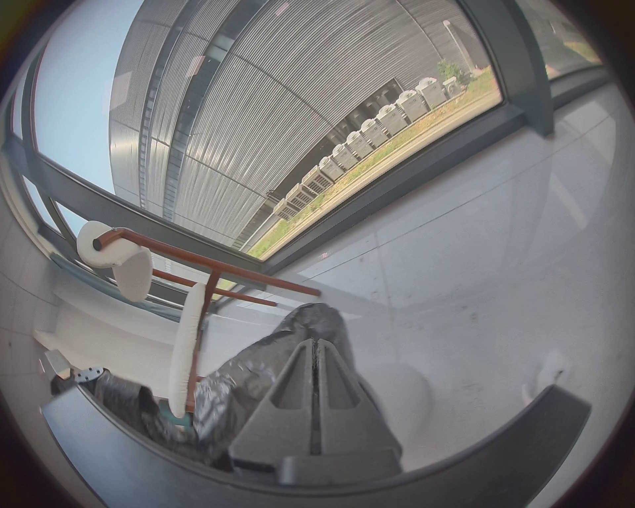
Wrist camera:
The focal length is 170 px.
### If I drew a straight line from the spot at pixel (433, 151) to the spot at pixel (272, 115), how long would it be? Use centimetres.
50.1 cm.

### What is the distance between the camera and the spot at pixel (368, 350)? Use centimetres.
42.9 cm.

### distance from camera to the spot at pixel (272, 115)? Use centimetres.
41.2 cm.

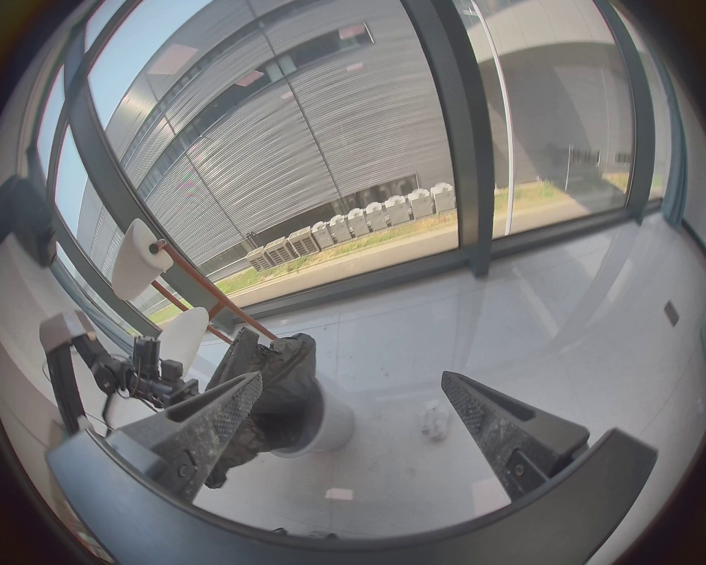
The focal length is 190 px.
### If I drew a straight line from the spot at pixel (379, 382) to the spot at pixel (387, 233), how long would it be? Use centimetres.
60.3 cm.

### What is the distance between the camera and the spot at pixel (288, 311)? Use centimetres.
104.9 cm.

### distance from camera to the spot at pixel (202, 231)? Use centimetres.
81.0 cm.

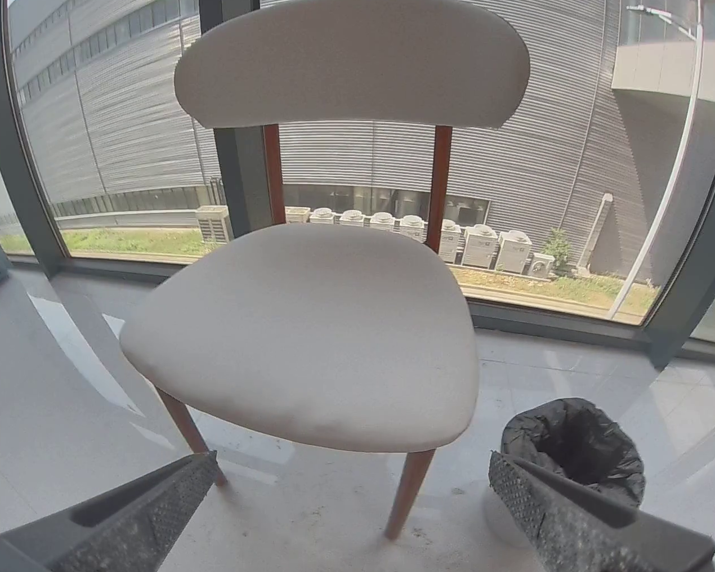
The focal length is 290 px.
### If I drew a straight line from the spot at pixel (263, 244) to the spot at pixel (227, 405), how long would it be? Use centimetres.
27.9 cm.

### What is the distance between the camera and the spot at pixel (110, 342)? Use centimetres.
83.2 cm.

### distance from camera to the spot at pixel (437, 86)? Use centimetres.
31.5 cm.

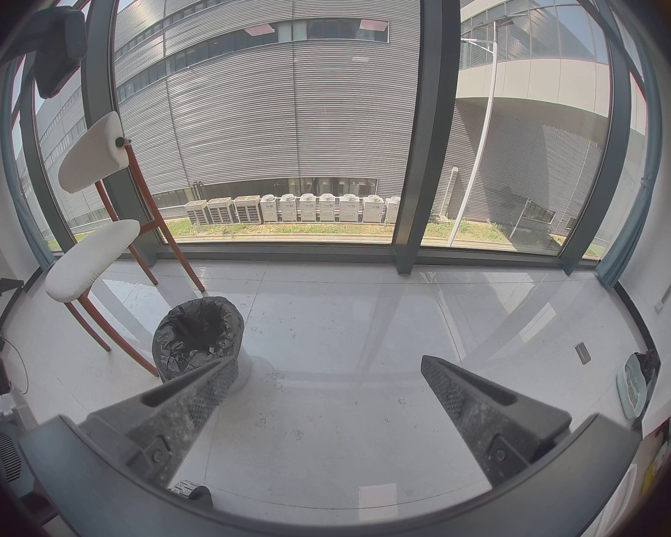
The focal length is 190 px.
### If I drew a straight line from the spot at pixel (411, 372) to the spot at pixel (489, 222), how long would it be? Use centimetres.
90.5 cm.

### What is the distance between the camera and the spot at pixel (489, 222)? Use centimetres.
89.4 cm.

### distance from camera to the spot at pixel (382, 213)? Use centimetres.
90.1 cm.

